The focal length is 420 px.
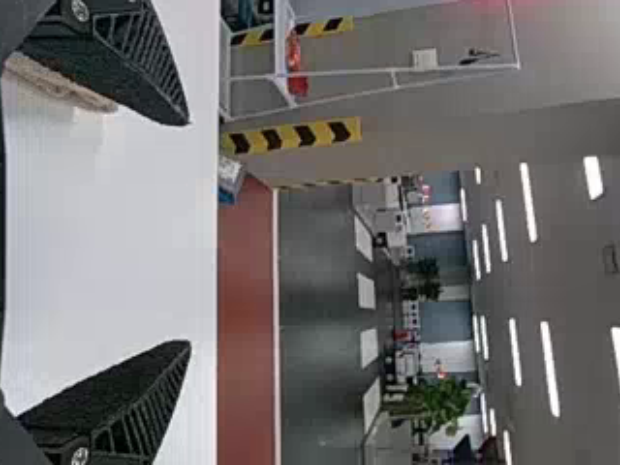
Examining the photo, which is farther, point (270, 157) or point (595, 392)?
point (595, 392)

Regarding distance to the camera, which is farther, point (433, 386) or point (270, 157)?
point (433, 386)

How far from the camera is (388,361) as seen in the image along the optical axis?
9325 millimetres

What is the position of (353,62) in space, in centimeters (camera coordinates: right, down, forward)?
(24.2, -92.7, 228.0)

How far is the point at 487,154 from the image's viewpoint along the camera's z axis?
8.166 ft

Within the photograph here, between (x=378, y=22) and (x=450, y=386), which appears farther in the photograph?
(x=450, y=386)

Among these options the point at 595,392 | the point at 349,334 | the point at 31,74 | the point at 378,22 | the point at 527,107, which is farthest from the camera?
the point at 349,334

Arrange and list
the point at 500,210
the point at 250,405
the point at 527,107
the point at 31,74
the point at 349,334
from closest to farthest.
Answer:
the point at 31,74, the point at 527,107, the point at 250,405, the point at 349,334, the point at 500,210

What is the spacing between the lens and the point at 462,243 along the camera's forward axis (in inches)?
493.30

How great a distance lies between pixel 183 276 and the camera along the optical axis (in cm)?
50.6

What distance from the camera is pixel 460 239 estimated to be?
12562 millimetres

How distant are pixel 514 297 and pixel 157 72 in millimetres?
8604

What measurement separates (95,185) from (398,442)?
9053 millimetres

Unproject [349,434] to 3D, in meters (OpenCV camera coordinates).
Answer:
(0.516, 2.589, 5.340)

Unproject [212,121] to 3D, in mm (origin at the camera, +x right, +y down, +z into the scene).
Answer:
(-133, -154, 598)

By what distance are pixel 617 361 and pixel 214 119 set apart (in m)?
4.23

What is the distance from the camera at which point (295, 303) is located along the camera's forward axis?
3.76m

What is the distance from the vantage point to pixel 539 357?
617.7 centimetres

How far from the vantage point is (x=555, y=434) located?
5.57m

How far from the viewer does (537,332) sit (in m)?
6.17

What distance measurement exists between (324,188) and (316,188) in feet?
1.20

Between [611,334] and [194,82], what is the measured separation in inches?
170.04

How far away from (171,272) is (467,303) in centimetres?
1288.8
